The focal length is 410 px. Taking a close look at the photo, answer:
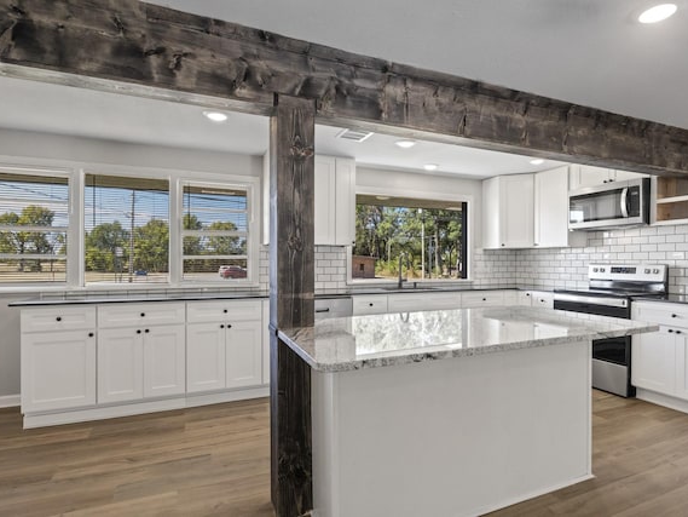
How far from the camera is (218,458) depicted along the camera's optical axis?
269 centimetres

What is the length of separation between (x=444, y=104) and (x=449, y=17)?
2.09 feet

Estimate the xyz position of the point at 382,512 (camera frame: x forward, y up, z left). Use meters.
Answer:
(1.81, -1.11, -0.17)

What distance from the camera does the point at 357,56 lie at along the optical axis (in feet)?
7.16

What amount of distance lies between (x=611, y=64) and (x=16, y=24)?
2.83m

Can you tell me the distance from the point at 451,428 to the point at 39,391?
3093mm

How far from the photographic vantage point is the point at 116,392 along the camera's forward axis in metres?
3.39

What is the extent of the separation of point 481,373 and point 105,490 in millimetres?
2139

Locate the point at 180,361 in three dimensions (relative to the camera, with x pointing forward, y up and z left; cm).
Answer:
(358, -88, 139)

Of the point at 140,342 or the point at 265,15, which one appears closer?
the point at 265,15

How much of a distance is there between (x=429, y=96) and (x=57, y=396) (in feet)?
11.4

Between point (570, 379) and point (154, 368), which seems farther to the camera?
point (154, 368)

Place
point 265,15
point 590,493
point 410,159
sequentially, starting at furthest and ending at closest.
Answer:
point 410,159 > point 590,493 > point 265,15

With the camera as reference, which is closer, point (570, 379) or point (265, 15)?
point (265, 15)

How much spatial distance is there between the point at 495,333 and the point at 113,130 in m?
3.41

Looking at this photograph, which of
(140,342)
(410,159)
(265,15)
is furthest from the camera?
(410,159)

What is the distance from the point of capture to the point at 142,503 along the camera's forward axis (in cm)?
220

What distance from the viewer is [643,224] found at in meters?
3.87

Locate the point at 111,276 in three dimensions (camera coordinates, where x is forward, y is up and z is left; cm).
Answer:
(394, -17, 217)

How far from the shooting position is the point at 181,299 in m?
3.60

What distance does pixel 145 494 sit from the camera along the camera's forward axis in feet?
7.50

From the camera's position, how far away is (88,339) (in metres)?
3.33

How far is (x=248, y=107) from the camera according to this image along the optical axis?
2.07 meters
